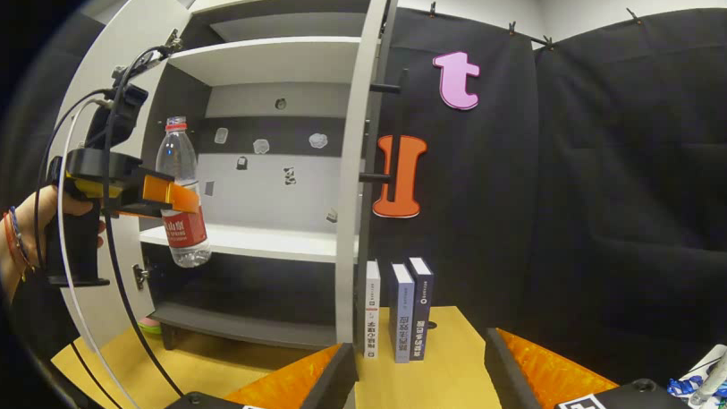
The cabinet @ (266, 150) — depth?
A: 122.4 cm
B: 69.3 cm
-> B
Distance from camera to the spot at (351, 153): does it exceed 9 cm?
A: No
B: Yes
-> B
distance from the spot at (461, 302) to the cabinet @ (266, 150)?
A: 39.9 cm
B: 58.4 cm
C: 85.5 cm
D: 27.2 cm
-> C
